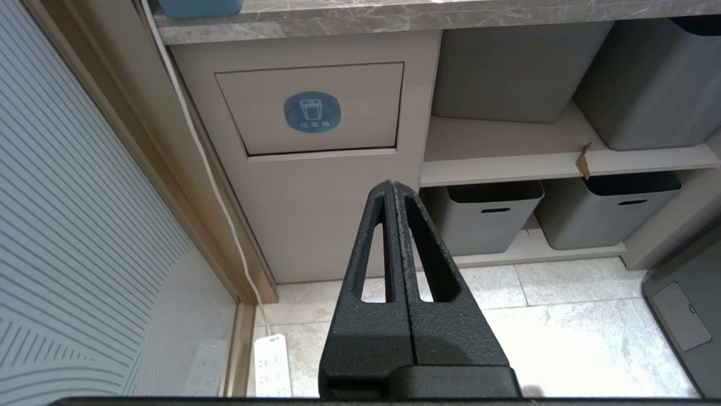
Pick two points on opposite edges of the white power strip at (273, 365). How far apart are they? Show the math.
Actual size ≈ 9.6 cm
Edges: (254, 366), (289, 365)
Size in pixels = √((289 - 254)² + (366 - 365)²) = 35 px
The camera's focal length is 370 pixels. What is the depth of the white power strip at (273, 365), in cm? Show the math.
Depth = focal length · actual size / size in pixels = 370 · 9.6 / 35 = 101.5 cm
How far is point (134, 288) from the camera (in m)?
0.569
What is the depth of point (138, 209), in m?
0.589
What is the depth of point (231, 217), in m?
0.805
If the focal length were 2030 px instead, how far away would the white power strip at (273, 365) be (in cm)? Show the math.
Depth = focal length · actual size / size in pixels = 2030 · 9.6 / 35 = 556.8 cm
